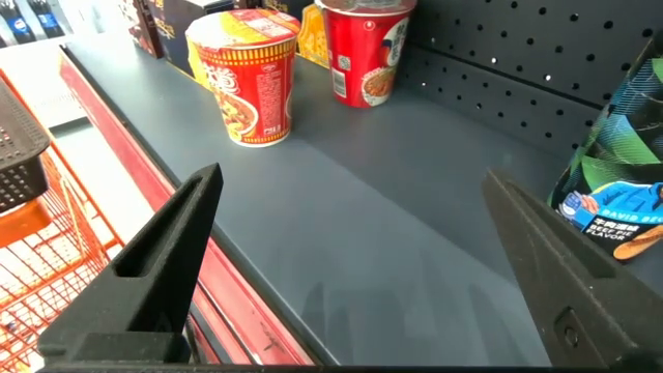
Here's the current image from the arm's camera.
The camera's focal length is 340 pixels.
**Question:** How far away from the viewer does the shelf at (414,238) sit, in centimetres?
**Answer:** About 26.6 centimetres

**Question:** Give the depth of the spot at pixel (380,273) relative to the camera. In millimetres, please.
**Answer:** About 245 millimetres

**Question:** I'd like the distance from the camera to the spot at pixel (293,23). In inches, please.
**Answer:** About 12.2 inches

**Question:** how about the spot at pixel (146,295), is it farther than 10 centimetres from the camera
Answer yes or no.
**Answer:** No

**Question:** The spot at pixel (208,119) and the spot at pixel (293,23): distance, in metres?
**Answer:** About 0.148 metres

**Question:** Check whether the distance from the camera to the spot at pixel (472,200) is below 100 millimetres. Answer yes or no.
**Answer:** No

